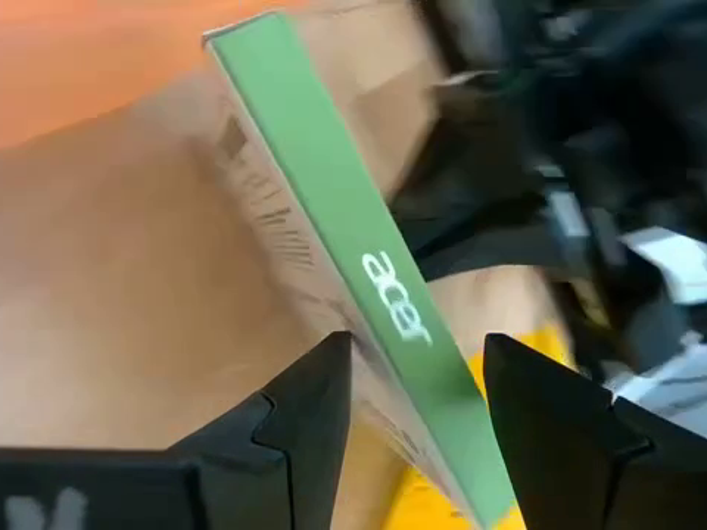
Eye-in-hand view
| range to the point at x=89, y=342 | 0.11 m |
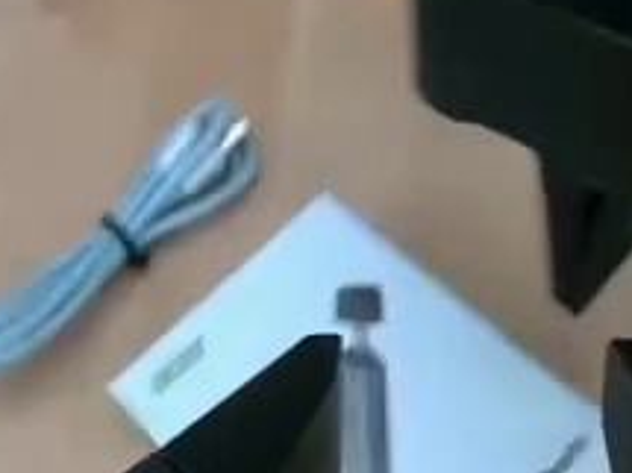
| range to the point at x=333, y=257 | 0.28 m |
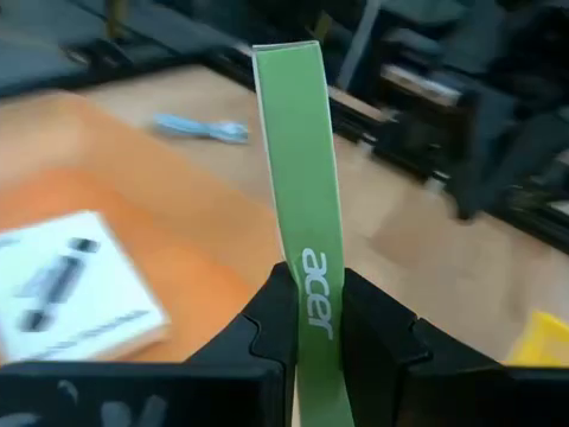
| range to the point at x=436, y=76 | 0.26 m |
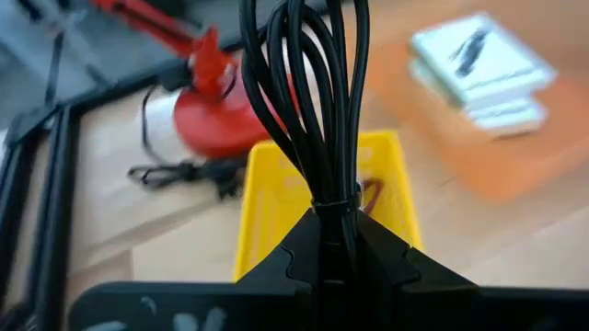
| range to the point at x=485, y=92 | 0.27 m |
